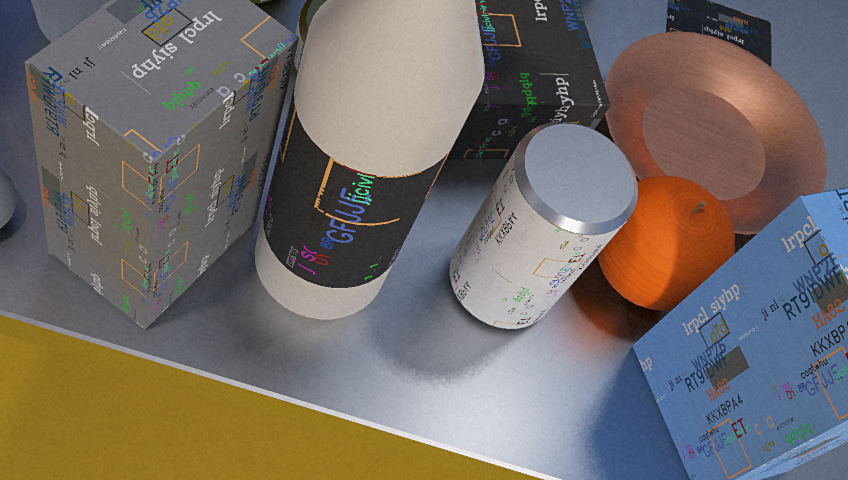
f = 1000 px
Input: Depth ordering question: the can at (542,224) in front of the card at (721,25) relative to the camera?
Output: Yes.
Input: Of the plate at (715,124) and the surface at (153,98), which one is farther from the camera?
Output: The plate at (715,124).
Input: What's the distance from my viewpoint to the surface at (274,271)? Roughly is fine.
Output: 53 cm.
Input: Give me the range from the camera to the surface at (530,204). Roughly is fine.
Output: 48 cm.
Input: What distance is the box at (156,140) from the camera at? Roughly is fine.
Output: 39 cm.
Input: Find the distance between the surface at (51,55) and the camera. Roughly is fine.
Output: 40 cm.
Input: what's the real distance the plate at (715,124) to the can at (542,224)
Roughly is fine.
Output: 27 cm.
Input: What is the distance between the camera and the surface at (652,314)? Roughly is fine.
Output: 61 cm.
